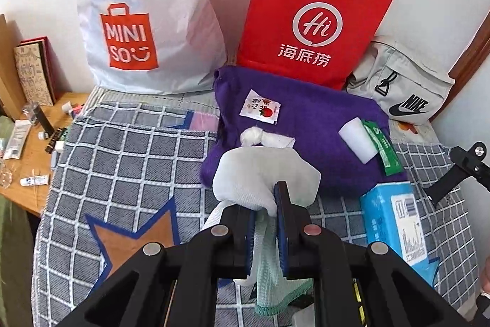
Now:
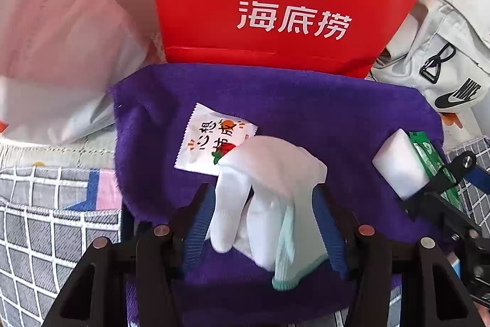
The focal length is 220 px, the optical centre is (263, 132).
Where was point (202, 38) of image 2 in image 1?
[260, 57]
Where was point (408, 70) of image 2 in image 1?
[368, 88]
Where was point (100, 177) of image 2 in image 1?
[194, 114]
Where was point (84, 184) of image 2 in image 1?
[183, 116]
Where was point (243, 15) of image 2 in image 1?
[281, 50]
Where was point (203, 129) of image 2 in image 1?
[254, 101]
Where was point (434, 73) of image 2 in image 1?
[384, 90]
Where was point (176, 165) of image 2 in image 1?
[240, 114]
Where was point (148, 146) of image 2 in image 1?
[230, 101]
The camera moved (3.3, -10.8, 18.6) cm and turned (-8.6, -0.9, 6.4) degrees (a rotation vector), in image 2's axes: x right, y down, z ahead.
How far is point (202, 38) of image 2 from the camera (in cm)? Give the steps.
Same point in image 1: (260, 57)
Lens distortion: too large to triangulate
Depth ≈ 17.0 cm
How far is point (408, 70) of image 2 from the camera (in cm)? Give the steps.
Same point in image 1: (368, 88)
Lens distortion: too large to triangulate
Depth ≈ 23.5 cm
